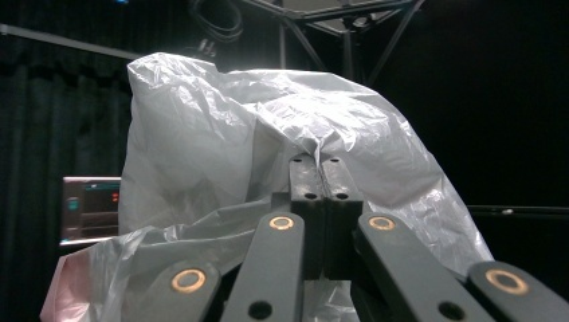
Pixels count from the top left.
Query: Please compare the point at column 506, row 195 and the small lit screen and say which is nearer to the camera. Answer "N/A" if you can't see it.
Result: The point at column 506, row 195
Query: how far away is the point at column 144, row 15 from the camera in this shot
Result: 2.02 m
